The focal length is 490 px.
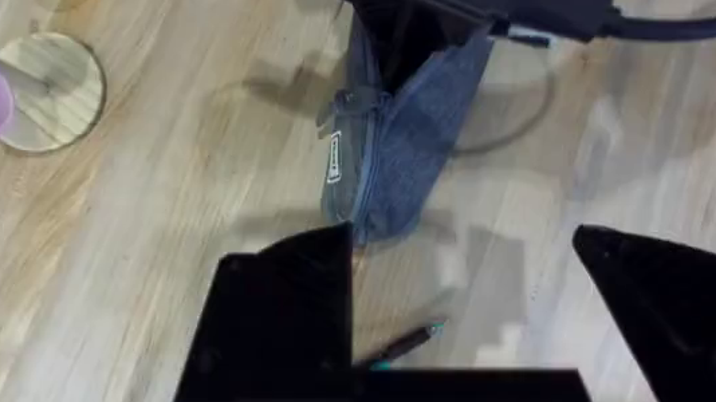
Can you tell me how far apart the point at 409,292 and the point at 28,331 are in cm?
30.3

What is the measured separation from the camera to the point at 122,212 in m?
0.395

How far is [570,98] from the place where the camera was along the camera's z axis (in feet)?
1.337

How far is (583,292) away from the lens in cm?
38.9

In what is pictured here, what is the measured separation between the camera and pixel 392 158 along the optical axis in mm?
334

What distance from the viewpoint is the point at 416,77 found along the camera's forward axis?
314 millimetres

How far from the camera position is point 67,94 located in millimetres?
398

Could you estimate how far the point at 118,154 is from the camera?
1.315 feet

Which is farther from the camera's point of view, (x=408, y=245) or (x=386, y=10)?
(x=408, y=245)

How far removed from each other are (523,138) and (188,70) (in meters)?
0.285

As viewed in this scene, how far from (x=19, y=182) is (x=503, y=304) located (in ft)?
1.327

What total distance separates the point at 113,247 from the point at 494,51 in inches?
13.88

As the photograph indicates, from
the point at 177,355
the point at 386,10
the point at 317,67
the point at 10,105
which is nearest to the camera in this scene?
the point at 386,10

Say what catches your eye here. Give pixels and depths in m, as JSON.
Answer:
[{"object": "wooden stand", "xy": [47, 75], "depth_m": 0.399}]

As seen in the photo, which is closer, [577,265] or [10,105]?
[10,105]

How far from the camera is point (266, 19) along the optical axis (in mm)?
414

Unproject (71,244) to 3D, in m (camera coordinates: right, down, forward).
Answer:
(-0.231, 0.035, 0.392)

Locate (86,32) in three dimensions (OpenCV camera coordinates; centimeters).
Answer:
(-23.1, -14.3, 41.2)
